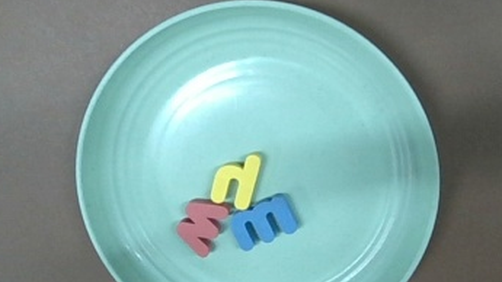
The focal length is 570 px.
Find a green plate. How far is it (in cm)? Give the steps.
Position in the image: (332, 148)
Edges: (77, 175), (438, 175)
Span in pixels = 438 - 77 = 361 px
Real span ~ 19.8 cm
Depth = focal length * real span / span in pixels = 570 * 19.8 / 361 = 31.3 cm
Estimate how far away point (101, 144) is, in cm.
32.1
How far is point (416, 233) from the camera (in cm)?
30.7
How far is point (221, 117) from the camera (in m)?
0.323
